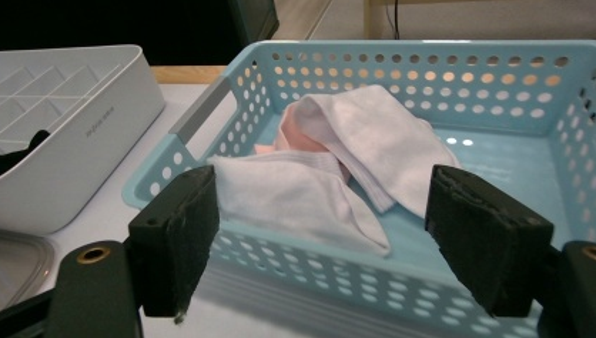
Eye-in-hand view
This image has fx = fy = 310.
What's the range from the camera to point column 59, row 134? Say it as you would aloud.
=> Two hundred seventy-seven millimetres.
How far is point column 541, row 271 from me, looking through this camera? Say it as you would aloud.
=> Sixty-seven millimetres.
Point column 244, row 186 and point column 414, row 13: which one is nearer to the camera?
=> Point column 244, row 186.
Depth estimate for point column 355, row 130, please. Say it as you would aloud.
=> Two hundred fifty-nine millimetres.
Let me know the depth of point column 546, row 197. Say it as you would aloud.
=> Two hundred thirty-three millimetres.
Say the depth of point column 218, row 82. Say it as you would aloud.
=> Two hundred seventy-six millimetres.
